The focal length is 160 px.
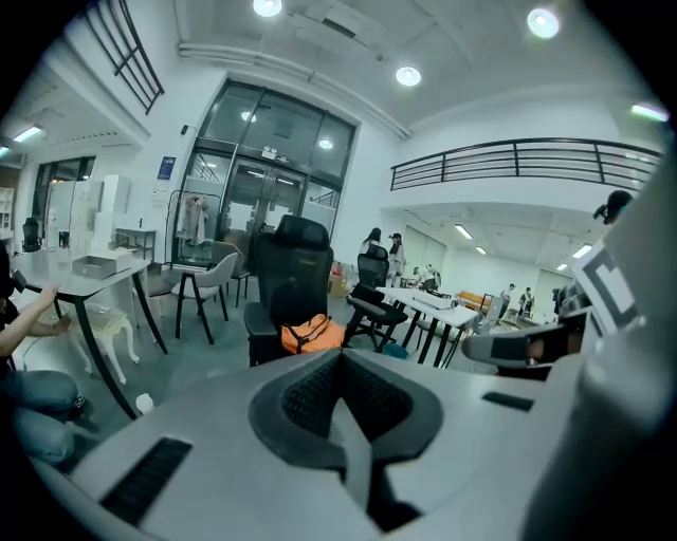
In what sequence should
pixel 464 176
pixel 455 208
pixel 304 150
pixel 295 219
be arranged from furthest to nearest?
pixel 304 150 > pixel 455 208 > pixel 464 176 > pixel 295 219

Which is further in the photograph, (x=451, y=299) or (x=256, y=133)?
(x=256, y=133)

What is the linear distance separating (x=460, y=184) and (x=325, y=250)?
3.140 meters

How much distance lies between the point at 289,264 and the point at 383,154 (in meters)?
4.732

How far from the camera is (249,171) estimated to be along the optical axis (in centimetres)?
287.1

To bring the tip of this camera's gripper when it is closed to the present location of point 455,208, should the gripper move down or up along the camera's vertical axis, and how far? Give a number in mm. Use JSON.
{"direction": "up", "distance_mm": 1363}

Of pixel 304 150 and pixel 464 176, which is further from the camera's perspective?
pixel 304 150

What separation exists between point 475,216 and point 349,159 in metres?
3.417

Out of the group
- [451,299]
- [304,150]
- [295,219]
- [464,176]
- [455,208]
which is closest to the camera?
[295,219]

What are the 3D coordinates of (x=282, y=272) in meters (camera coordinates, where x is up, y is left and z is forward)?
(-0.010, 0.307, 0.878)

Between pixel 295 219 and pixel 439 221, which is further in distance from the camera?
pixel 439 221

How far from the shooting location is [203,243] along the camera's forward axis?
2.769 meters

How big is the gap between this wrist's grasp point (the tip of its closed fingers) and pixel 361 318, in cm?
84.0

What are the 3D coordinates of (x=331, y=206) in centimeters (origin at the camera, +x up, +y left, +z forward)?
(166.0, 15.1, 399.6)

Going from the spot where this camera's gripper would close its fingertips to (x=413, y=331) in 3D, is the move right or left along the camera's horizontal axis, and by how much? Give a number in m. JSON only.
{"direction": "right", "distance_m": 0.807}

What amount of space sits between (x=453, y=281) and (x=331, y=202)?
215.98 inches

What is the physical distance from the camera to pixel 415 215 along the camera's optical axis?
470.3 centimetres

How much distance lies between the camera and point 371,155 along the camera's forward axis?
376.9cm

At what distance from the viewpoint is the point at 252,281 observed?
3.024 meters

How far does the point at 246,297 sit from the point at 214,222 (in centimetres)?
182.3

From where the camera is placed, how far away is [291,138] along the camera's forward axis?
3110mm

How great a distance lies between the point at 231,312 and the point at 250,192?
8.482 feet

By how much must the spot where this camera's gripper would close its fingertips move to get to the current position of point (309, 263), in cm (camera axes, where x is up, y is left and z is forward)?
(9.5, 18.3, 87.8)

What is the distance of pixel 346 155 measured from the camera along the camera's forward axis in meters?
3.854

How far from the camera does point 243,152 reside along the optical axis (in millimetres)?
2637

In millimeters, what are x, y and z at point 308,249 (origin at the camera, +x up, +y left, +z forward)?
(127, 181, 981)

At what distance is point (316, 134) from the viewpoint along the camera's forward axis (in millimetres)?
3366
